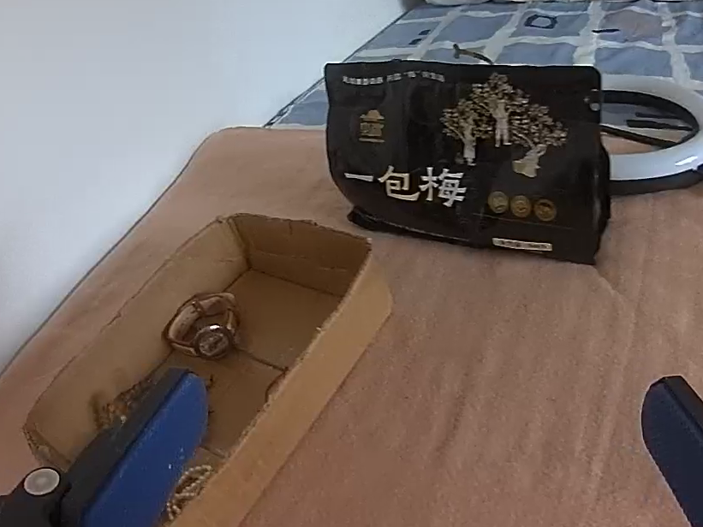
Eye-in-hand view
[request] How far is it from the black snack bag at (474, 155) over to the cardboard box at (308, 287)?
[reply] 17.2 centimeters
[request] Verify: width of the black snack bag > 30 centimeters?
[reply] nope
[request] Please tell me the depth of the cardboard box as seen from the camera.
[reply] 42.8 centimeters
